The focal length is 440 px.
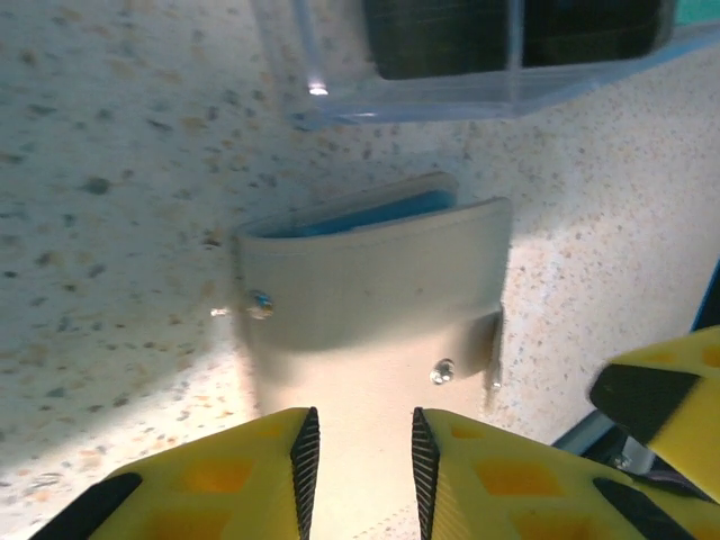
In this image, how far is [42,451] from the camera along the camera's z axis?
0.286ft

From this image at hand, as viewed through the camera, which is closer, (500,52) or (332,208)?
(500,52)

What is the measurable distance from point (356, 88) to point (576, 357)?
233 millimetres

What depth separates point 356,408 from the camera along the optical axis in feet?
0.391

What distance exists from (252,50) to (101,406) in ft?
0.264

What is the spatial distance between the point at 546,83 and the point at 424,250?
4.7 centimetres

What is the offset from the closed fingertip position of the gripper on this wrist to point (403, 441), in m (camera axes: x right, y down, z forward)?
(0.012, 0.019, 0.043)

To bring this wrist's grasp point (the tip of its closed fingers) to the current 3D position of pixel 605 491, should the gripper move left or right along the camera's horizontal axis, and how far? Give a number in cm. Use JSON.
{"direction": "right", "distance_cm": 3.2}

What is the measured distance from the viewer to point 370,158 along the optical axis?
0.380 ft

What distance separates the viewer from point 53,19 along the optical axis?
2.64 inches

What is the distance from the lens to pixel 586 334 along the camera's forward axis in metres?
0.267

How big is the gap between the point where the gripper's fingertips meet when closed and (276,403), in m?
0.029

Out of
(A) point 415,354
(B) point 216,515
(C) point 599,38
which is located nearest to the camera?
(B) point 216,515

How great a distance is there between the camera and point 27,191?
2.84 inches

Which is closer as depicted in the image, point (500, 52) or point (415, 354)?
point (500, 52)

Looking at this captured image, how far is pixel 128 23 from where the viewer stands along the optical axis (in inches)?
2.89

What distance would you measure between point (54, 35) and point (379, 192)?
3.05 inches

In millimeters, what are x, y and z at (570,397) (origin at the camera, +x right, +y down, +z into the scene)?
(140, 85, 288)

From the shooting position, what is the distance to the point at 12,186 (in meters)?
0.071

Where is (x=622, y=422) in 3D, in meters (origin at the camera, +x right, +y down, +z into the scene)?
(0.075, 0.043, 0.123)

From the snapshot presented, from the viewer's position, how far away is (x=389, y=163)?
4.74 inches

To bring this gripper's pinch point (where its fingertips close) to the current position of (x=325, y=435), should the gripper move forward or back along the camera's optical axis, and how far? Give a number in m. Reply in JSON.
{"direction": "forward", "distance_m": 0.025}

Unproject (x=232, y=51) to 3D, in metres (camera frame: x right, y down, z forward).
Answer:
(-0.025, -0.043, 0.085)

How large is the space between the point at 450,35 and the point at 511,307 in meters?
0.133

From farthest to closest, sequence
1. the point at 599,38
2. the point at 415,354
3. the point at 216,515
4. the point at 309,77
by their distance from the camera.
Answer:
the point at 415,354 → the point at 309,77 → the point at 599,38 → the point at 216,515

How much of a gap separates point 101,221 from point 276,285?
0.036 meters

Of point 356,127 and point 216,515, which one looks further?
point 356,127
